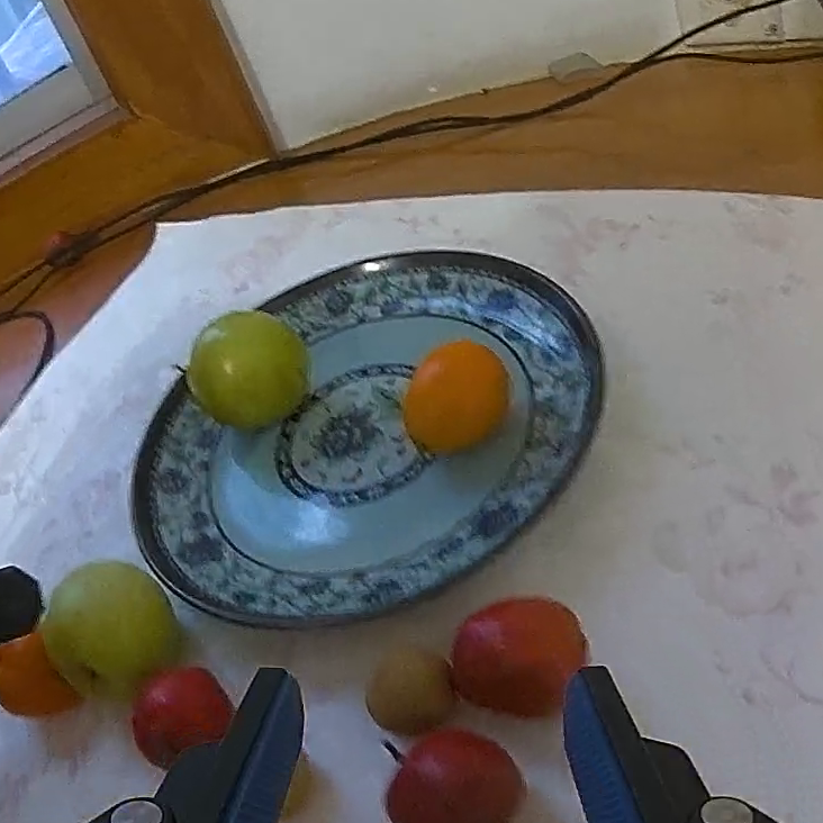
Check whether the width of the orange at column 457, row 398 is under 6 centimeters.
Answer:
Yes
Checking: how far is the orange at column 457, row 398 from the red apple at column 457, row 784?
Answer:
11.6 centimeters
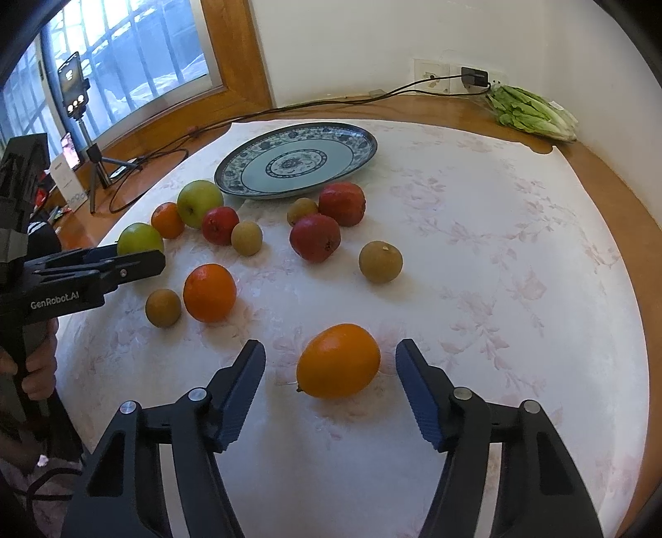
Check whether the width of the oval orange fruit at column 339, row 363 is under 8 centimeters.
Answer:
Yes
Checking: how far is the oval orange fruit at column 339, row 363 from the plate at column 288, row 161?
Answer:
23.3 centimeters
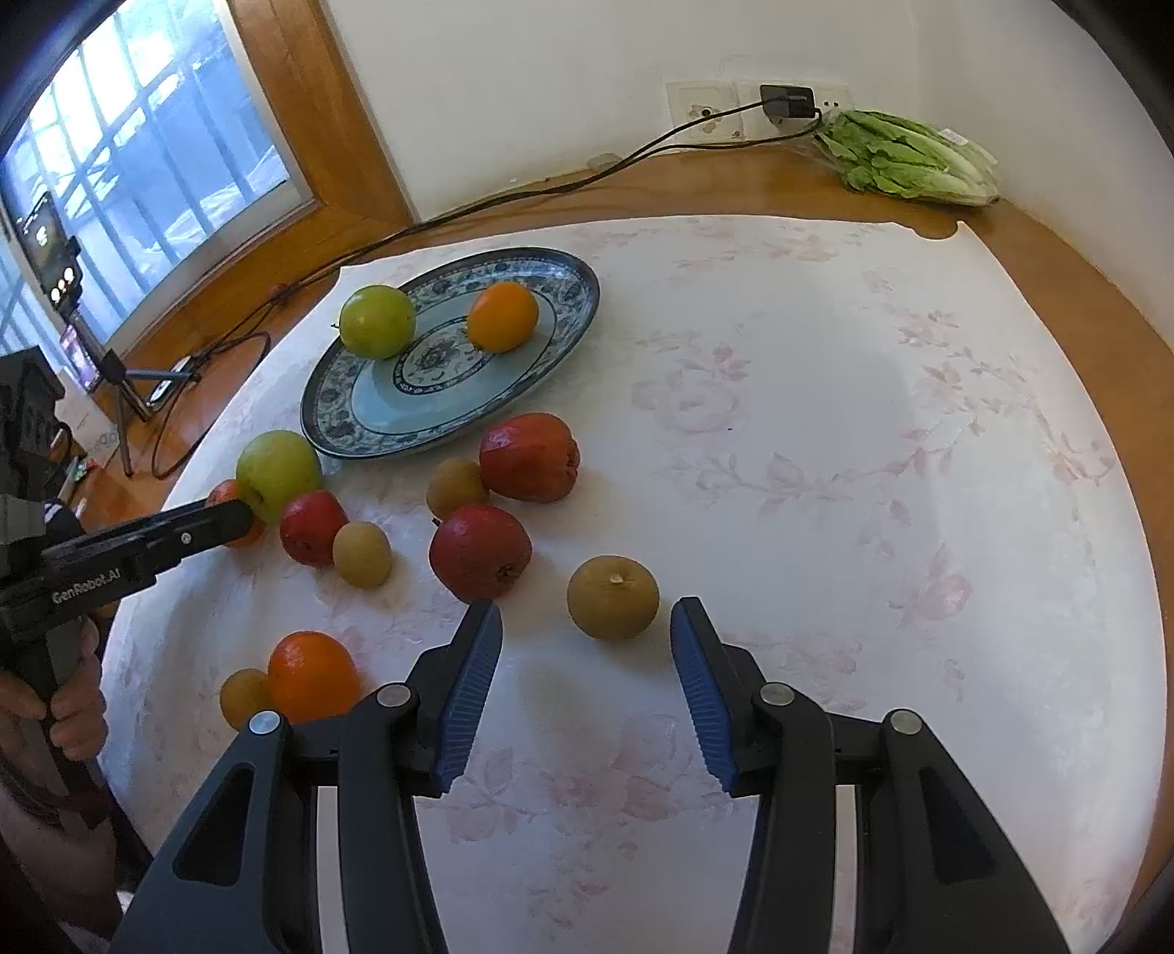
Check whether the width of the dull brown round fruit at column 613, row 597 is under 3.8 centimeters.
Answer:
Yes
Checking: how far is the dull brown round fruit at column 613, row 597 from the red apple at column 312, row 518?
Answer:
12.2 centimeters
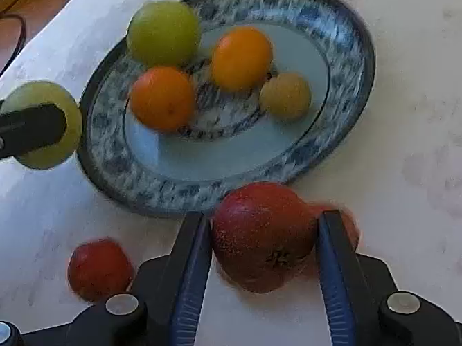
Checking: how far is the dull brown round fruit at column 285, row 97 from the red fruit at column 100, row 272?
Answer:
11.6 centimeters
